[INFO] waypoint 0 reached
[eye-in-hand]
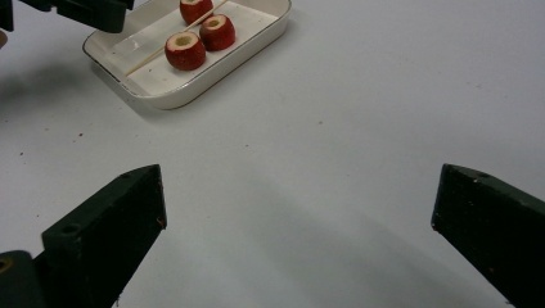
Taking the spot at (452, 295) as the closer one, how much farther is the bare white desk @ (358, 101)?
~6.8 centimeters
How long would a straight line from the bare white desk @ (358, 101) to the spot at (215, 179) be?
~9.9 centimeters
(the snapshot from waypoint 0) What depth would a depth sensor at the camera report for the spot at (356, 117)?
~16.6 centimeters
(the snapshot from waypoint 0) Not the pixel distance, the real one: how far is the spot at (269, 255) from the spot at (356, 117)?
~9.4 centimeters
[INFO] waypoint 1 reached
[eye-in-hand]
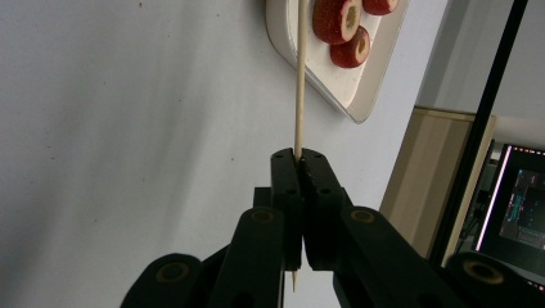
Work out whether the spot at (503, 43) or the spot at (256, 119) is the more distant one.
the spot at (503, 43)
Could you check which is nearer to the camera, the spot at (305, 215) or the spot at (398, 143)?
the spot at (305, 215)
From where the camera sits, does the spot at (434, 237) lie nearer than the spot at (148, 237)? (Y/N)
N
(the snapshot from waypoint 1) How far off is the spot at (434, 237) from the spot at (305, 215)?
~134.3 centimeters
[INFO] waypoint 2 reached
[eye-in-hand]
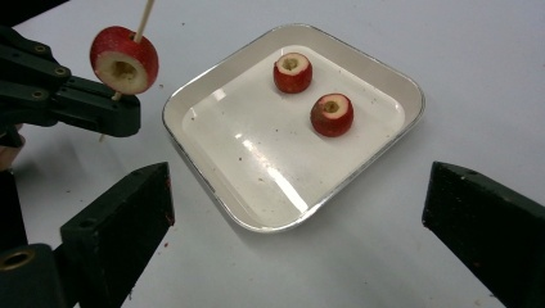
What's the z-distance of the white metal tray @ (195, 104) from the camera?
~23.7 centimeters
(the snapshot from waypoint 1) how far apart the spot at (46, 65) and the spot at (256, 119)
~9.4 centimeters
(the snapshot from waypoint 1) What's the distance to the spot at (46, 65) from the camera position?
~7.7 centimeters
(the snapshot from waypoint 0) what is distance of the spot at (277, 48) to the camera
~22.4 centimeters
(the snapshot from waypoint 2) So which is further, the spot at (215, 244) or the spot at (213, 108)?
the spot at (213, 108)
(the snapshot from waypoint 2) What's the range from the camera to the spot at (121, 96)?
~15.7 centimeters
